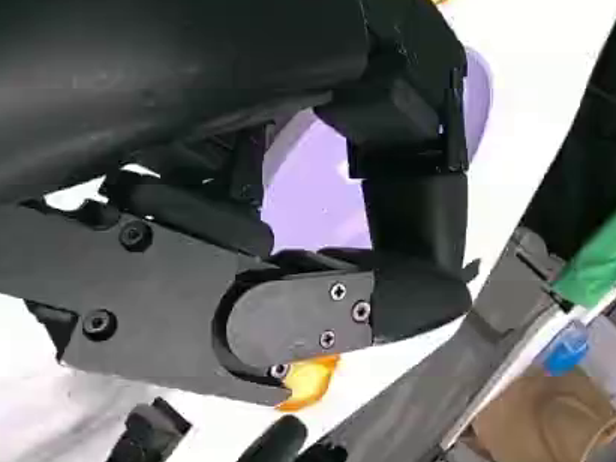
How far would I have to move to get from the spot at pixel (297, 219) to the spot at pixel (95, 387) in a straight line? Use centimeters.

Approximately 14.7 centimeters

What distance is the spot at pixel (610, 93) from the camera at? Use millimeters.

Approximately 725 millimeters

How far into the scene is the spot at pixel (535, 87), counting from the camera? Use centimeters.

Approximately 46.7 centimeters

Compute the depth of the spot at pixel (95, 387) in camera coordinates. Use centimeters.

Approximately 34.0 centimeters

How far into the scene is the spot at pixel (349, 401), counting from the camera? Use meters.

Approximately 0.730 meters

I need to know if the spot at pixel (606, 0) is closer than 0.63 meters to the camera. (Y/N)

Y

